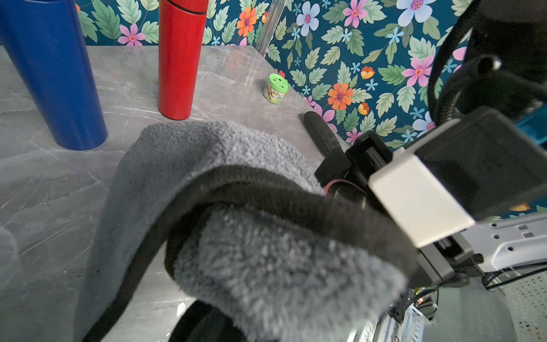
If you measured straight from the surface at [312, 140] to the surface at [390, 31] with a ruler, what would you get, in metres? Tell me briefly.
Somewhere around 0.35 m.
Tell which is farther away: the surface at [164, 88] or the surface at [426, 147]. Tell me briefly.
the surface at [164, 88]
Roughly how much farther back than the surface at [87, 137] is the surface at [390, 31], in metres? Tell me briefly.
Roughly 0.24 m farther from the camera.
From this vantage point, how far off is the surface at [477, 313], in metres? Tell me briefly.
Around 0.48 m.
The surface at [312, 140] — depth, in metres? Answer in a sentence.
I'd estimate 0.57 m.
